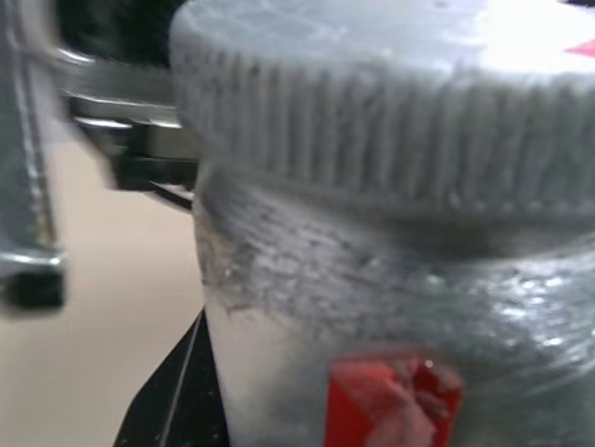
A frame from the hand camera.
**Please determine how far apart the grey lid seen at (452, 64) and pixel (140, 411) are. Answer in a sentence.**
The distance is about 51 mm.

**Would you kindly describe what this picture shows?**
It is a blurry close-up of a worn, silvery container with a ridged grey cap and a red patch on its side, with dark and metallic parts to the left and a plain beige surface behind.

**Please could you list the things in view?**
There is a silvery container with a ridged cap and a red patch, some black and metallic parts, and a beige background.

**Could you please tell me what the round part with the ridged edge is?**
It appears to be a screw-on lid.

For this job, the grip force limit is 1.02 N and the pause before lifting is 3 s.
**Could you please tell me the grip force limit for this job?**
1.02 N

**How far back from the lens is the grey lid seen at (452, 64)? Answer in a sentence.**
The camera is 49 mm from the grey lid seen at (452, 64).

